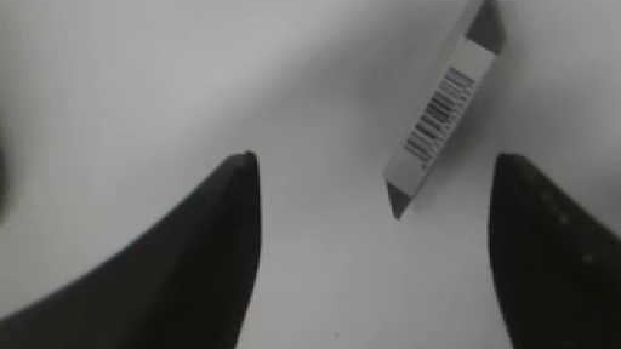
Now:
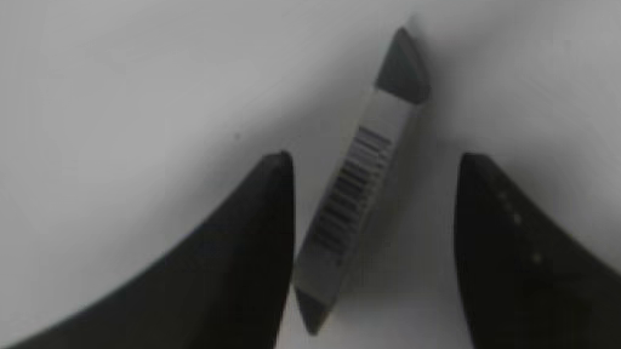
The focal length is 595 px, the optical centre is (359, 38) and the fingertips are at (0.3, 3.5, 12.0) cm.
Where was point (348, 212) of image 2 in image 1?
[434, 131]
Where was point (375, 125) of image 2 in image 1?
[462, 67]
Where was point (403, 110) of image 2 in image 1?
[486, 58]
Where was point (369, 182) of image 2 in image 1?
[453, 110]
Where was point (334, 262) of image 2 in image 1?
[419, 166]
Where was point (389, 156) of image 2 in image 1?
[472, 92]
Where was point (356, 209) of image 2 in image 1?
[441, 130]
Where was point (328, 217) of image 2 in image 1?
[417, 133]
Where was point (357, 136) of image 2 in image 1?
[446, 74]
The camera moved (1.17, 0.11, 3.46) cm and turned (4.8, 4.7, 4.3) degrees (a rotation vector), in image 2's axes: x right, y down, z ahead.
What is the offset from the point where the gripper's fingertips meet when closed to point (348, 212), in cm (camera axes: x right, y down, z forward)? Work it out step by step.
In image 1: (434, 131)
Lens distortion: small
Corrected for the turn = (434, 131) rotated by (-4.8, -4.7, -4.3) degrees = (394, 178)
Disparity in x = 394 - 348 = 46 px
Pixels from centre = 394 - 359 = 35 px
Depth = (focal length · move right - pixels from centre · move ahead) / disparity = (595 · 1.17 - 35 · 3.46) / 46 = (696.15 - 121.1) / 46 = 575.05 / 46 = 12.5 cm
Right of the camera = (x - centre x) · depth / focal length = (348 - 359) · 12.5 / 595 = -0.2 cm
Down from the camera = (y - centre y) · depth / focal length = (212 - 38) · 12.5 / 595 = 3.7 cm
From the fingertips = (right, down, depth) - fingertips = (-0.2, 3.7, 12.5) - (0.3, 3.5, 12.0) = (-0.5, 0.2, 0.5) cm
Between the fingers? yes
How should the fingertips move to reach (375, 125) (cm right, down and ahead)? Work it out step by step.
In image 1: (462, 67)
Lens distortion: small
Corrected for the turn = (462, 67) rotated by (-4.8, -4.7, -4.3) degrees = (417, 111)
Disparity in x = 417 - 375 = 42 px
Pixels from centre = 417 - 359 = 58 px
Depth = (focal length · move right - pixels from centre · move ahead) / disparity = (595 · 1.17 - 58 · 3.46) / 42 = (696.15 - 200.68) / 42 = 495.47 / 42 = 11.8 cm
Right of the camera = (x - centre x) · depth / focal length = (375 - 359) · 11.8 / 595 = 0.3 cm
Down from the camera = (y - centre y) · depth / focal length = (125 - 38) · 11.8 / 595 = 1.7 cm
From the fingertips = (right, down, depth) - fingertips = (0.3, 1.7, 11.8) - (0.3, 3.5, 12.0) = (0.0, -1.8, -0.2) cm
Between the fingers? maybe
